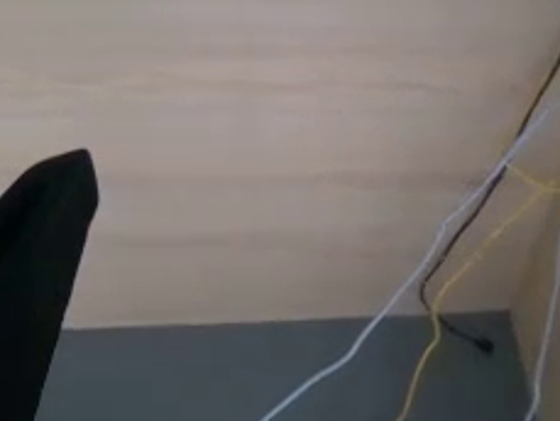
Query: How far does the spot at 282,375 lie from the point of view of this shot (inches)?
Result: Somewhere near 46.4 inches.
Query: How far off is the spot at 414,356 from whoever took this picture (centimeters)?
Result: It's about 119.3 centimeters away.
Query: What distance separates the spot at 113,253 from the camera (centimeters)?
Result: Roughly 110.4 centimeters.
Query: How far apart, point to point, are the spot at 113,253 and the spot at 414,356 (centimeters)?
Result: Approximately 45.8 centimeters.
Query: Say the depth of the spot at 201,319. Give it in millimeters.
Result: That's 1229 millimeters.
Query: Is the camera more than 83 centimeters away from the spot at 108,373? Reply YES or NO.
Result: YES
